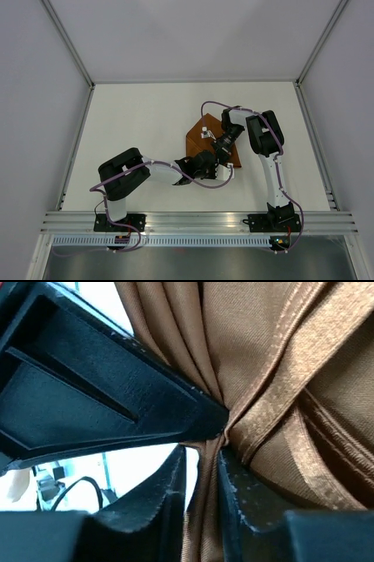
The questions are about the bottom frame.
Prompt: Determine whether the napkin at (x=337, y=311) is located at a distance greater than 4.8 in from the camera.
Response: Nope.

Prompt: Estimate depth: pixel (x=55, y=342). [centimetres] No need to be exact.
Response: Roughly 12 cm.

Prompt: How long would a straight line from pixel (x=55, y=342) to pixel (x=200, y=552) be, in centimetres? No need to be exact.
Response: Roughly 10 cm.

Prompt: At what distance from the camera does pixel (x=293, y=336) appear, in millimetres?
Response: Roughly 93 mm.

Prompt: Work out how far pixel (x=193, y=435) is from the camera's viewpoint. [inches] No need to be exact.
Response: Roughly 5 in.

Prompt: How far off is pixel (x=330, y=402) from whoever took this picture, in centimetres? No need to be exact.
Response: Roughly 9 cm.

